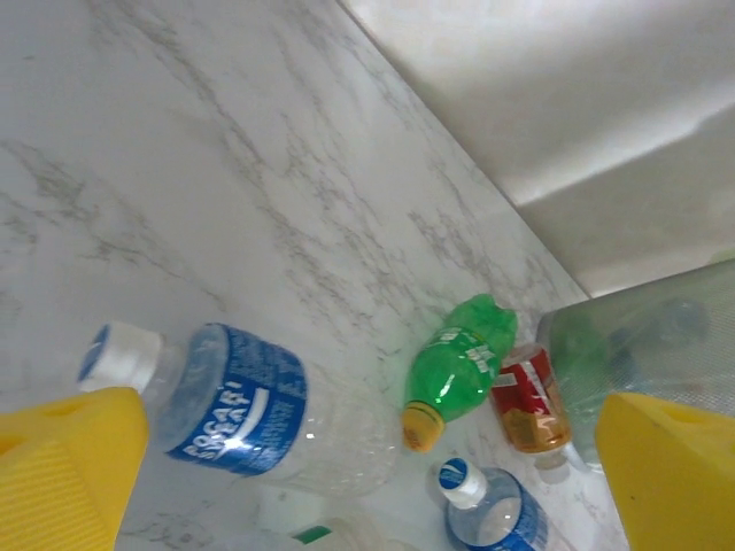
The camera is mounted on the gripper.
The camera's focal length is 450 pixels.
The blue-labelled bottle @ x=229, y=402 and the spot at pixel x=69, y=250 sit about 4.3 inches from each other.
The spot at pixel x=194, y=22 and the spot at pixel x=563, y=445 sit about 18.4 inches from each other.
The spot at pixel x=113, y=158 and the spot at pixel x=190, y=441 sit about 6.2 inches from each other.
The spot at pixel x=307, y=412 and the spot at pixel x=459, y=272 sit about 11.6 inches from each other.
